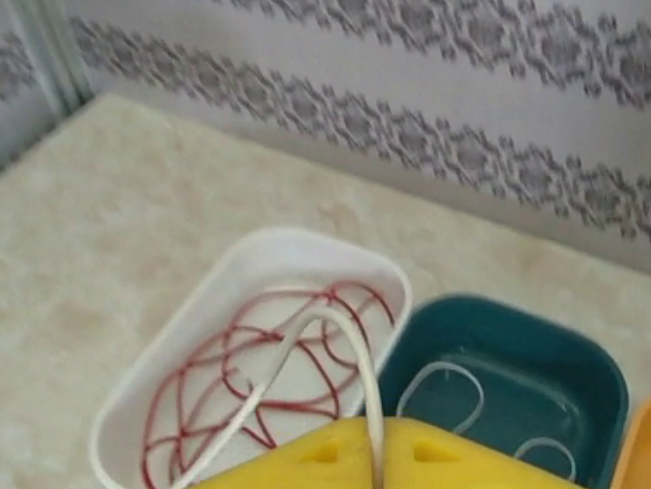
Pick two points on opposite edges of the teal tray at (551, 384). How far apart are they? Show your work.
Actual size ≈ 16.3 cm
Opposite edges: (397, 341), (622, 424)
Size in the image = √((622 - 397)² + (424 - 341)²) = 240 px
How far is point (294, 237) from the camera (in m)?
0.578
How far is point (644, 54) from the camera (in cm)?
48.5
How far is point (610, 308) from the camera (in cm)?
58.8
